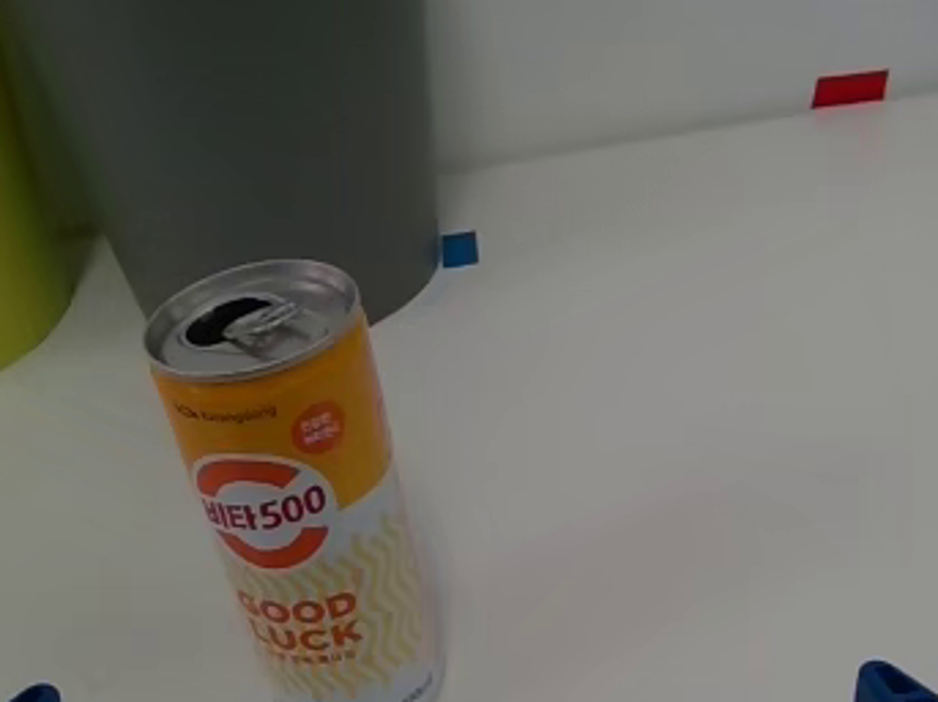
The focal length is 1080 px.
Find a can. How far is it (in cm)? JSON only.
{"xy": [302, 509], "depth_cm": 25.6}
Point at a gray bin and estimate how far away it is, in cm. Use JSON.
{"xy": [220, 42], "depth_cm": 41.1}
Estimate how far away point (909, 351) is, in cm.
43.1
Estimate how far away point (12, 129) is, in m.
0.517
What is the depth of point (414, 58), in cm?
47.8
